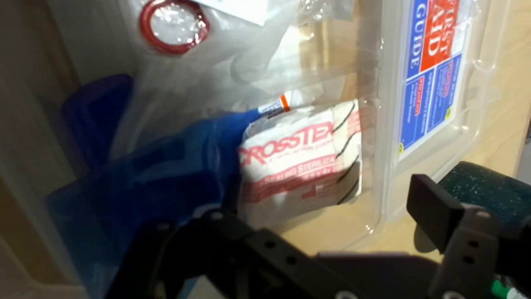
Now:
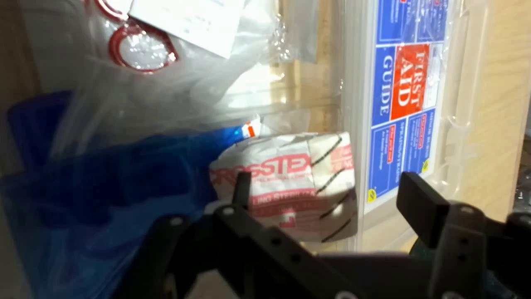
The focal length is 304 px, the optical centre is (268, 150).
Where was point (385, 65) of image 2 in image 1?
[418, 15]
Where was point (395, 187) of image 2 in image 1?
[421, 137]
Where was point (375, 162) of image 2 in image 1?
[404, 116]
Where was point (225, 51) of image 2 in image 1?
[259, 19]
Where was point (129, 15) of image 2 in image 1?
out of view
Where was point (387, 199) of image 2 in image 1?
[414, 148]
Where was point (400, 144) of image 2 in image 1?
[427, 95]
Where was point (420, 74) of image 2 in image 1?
[451, 20]
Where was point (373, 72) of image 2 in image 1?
[407, 23]
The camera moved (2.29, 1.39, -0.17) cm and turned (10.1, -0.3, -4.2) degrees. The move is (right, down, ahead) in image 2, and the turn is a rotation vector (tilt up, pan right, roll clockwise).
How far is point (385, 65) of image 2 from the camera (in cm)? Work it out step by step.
Match in image 1: (418, 15)
Lens distortion: small
Corrected for the turn = (418, 15) rotated by (-10.1, 0.3, 4.2) degrees = (419, 85)
Shift in x = 419 - 385 = 34 px
Pixels from centre = 419 - 268 = 151 px
Depth = (focal length · move right - pixels from centre · move ahead) / shift = (304 · 2.29 - 151 · (-0.17)) / 34 = (696.16 - (-25.67)) / 34 = 721.83 / 34 = 21.2 cm
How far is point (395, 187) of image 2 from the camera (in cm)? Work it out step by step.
Match in image 1: (421, 137)
Lens distortion: small
Corrected for the turn = (421, 137) rotated by (-10.1, 0.3, 4.2) degrees = (423, 202)
Shift in x = 423 - 395 = 28 px
Pixels from centre = 423 - 268 = 155 px
Depth = (focal length · move right - pixels from centre · move ahead) / shift = (304 · 2.29 - 155 · (-0.17)) / 28 = (696.16 - (-26.35)) / 28 = 722.51 / 28 = 25.8 cm
